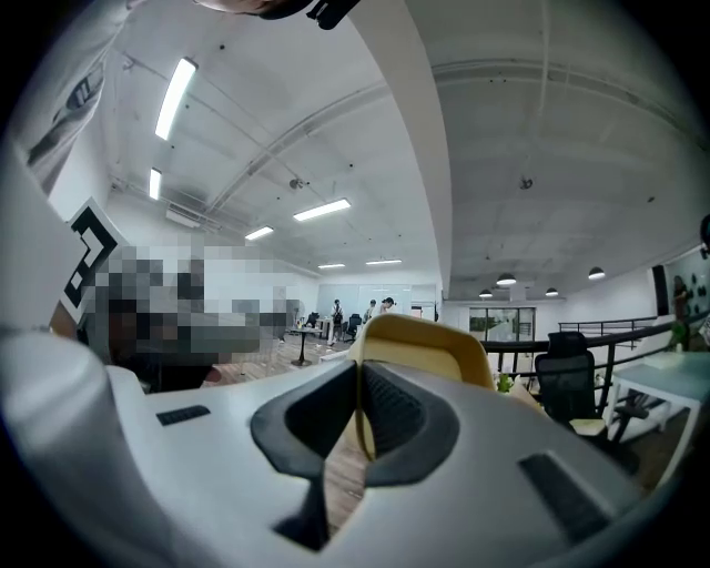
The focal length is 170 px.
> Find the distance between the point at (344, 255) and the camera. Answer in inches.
267.4 inches.
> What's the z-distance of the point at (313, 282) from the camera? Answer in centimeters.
676.8 centimeters.
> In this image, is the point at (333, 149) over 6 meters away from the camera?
No.
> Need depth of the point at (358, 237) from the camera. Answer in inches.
209.3 inches.
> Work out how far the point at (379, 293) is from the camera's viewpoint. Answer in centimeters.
601.9 centimeters.
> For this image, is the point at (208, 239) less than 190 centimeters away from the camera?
No.
